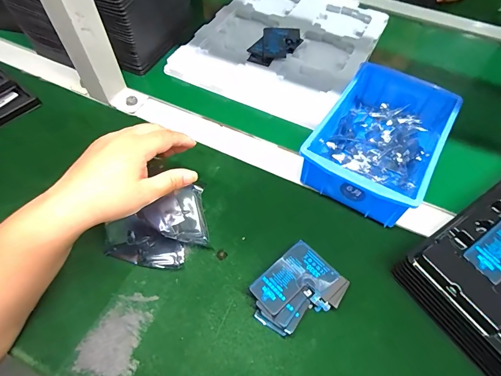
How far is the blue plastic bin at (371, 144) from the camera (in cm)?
40.3
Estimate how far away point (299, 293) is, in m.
0.309
